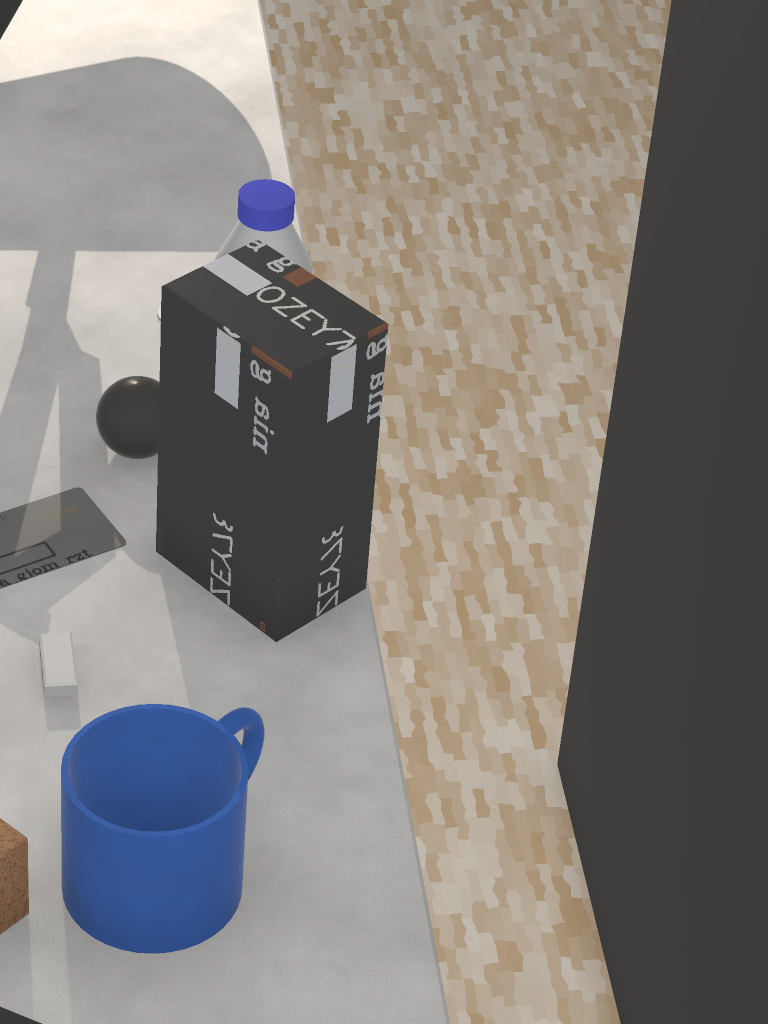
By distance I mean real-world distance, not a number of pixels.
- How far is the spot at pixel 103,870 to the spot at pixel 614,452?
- I'd say 1.25 meters.
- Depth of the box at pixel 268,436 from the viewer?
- It's roughly 1.37 meters from the lens.
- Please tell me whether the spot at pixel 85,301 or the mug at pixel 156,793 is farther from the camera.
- The spot at pixel 85,301 is farther.
